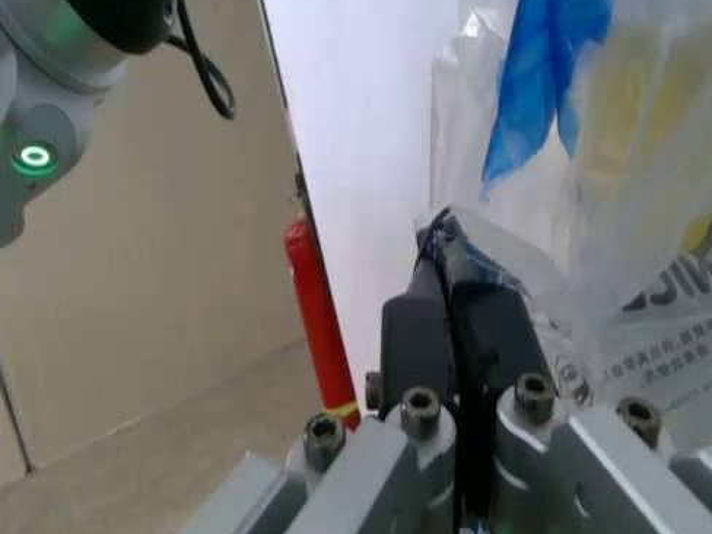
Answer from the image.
Find the depth of the point at (x=242, y=330).
1) 3.84 metres
2) 2.28 metres
3) 1.35 metres
=> 2
Work out which of the point at (x=151, y=315) and the point at (x=515, y=442) is closer to the camera.
1) the point at (x=515, y=442)
2) the point at (x=151, y=315)
=> 1
What's the camera's distance to the point at (x=148, y=240)?
1) 1.19 metres
2) 2.14 metres
3) 3.83 metres
4) 0.67 metres
=> 2
What's the distance to the point at (x=209, y=242) from the camera position?
1) 5.03 metres
2) 7.57 metres
3) 2.22 metres
4) 3.34 metres
=> 3
How far would I have to move to get from the point at (x=225, y=219) to the point at (x=515, y=442) in a straight line?
1) 3.21 metres
2) 1.11 metres
3) 2.25 metres
4) 1.58 metres
=> 3
Along the viewing direction, how far away is the point at (x=180, y=283)?
1) 2.18 metres
2) 4.55 metres
=> 1
